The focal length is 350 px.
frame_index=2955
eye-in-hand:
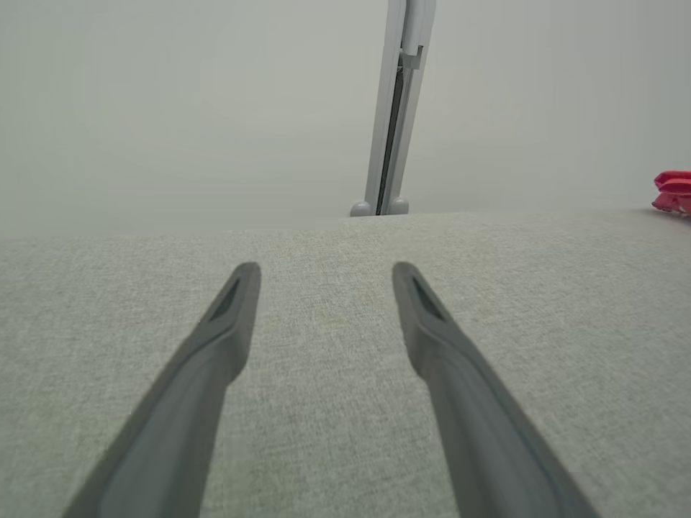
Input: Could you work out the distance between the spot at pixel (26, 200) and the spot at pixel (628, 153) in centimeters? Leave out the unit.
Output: 118.2
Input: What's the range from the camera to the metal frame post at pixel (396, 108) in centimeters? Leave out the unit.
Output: 62.3
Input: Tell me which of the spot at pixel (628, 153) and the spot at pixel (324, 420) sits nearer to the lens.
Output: spot at pixel (324, 420)
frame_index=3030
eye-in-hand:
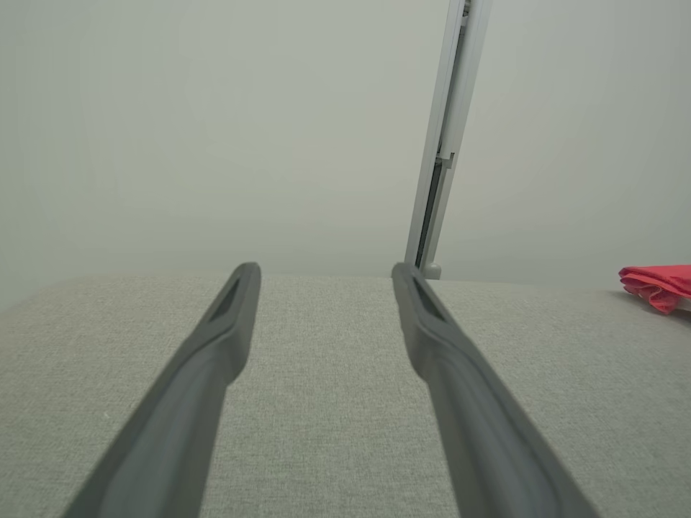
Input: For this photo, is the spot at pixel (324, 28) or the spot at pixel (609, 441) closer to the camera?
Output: spot at pixel (609, 441)
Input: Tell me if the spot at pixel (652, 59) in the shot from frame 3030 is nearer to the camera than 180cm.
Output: Yes
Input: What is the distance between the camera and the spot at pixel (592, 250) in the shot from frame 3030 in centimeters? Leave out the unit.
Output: 90.5
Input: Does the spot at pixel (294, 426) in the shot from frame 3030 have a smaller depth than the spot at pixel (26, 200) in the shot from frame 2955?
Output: Yes
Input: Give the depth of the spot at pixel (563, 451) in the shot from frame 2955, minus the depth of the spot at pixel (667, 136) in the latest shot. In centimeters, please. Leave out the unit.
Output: -66.4
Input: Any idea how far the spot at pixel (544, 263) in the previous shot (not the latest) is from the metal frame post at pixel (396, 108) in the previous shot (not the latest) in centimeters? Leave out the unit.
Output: 46.4
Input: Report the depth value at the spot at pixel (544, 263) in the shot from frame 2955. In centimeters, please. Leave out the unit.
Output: 25.1
